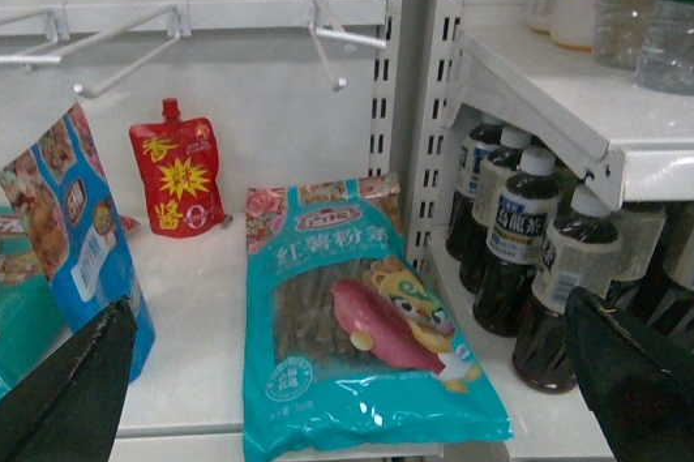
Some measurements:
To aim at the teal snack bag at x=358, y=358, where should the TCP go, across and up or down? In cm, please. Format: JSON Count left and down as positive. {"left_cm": -4.2, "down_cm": 25.5}
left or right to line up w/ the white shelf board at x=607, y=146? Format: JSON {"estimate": "right"}
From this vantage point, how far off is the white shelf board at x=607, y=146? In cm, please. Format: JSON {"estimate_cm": 30.5}
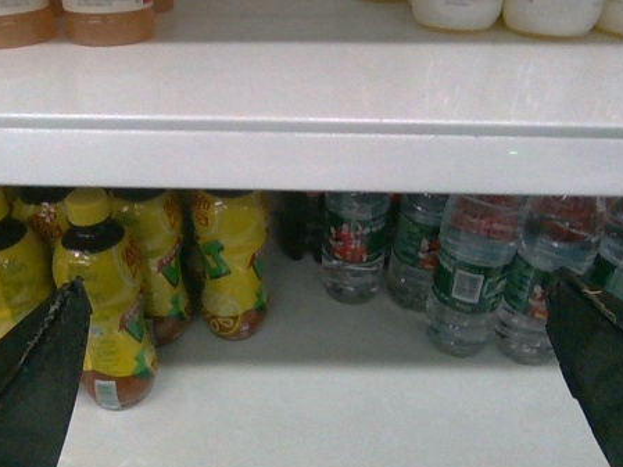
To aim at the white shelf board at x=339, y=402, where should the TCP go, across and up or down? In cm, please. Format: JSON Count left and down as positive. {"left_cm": -6.1, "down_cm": 35.3}
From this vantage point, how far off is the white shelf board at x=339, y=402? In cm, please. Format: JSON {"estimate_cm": 49.4}
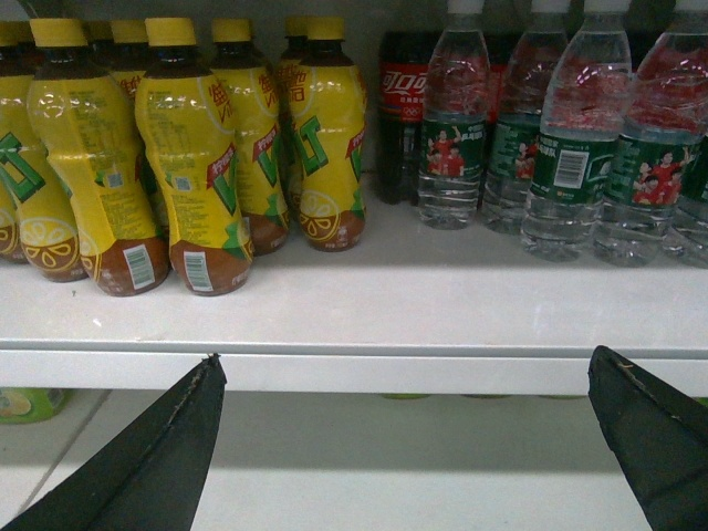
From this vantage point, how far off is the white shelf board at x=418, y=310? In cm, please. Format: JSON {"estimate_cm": 36.0}
